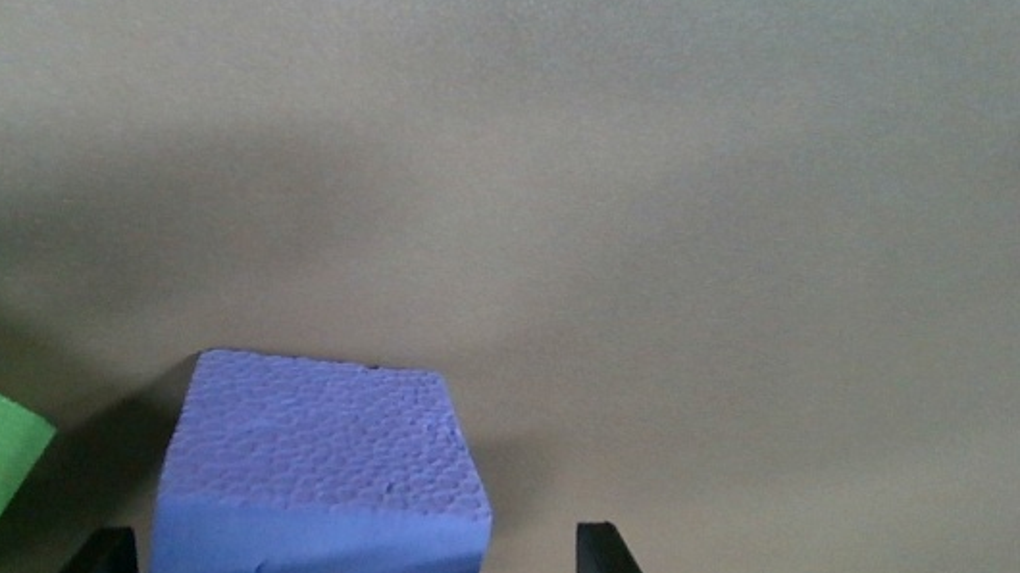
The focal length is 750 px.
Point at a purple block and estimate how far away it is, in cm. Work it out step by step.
Pixel: (320, 537)
Opposite edges: (155, 534), (478, 568)
Apparent size = √((478 - 155)² + (568 - 534)²) = 325 px
Actual size ≈ 5.6 cm
Distance = focal length · actual size / apparent size = 750 · 5.6 / 325 = 12.9 cm
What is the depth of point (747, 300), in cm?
19.3
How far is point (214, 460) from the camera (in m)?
0.134
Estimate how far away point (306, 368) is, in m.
0.176
